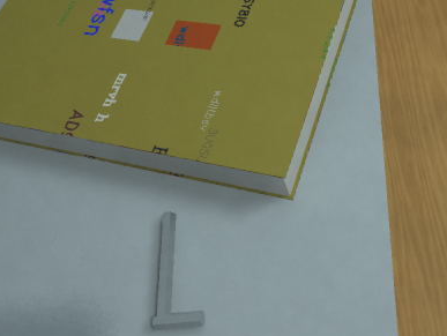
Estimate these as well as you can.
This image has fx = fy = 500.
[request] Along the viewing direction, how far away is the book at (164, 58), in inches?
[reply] Its depth is about 12.5 in.
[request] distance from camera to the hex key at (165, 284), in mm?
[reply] The hex key at (165, 284) sits about 266 mm away.
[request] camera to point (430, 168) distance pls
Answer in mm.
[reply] I'd say 265 mm.
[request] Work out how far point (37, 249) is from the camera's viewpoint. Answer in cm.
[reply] Depth: 30.7 cm.
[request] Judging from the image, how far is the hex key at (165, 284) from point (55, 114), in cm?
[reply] My estimate is 12.8 cm.
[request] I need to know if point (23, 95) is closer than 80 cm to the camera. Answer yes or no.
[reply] Yes.
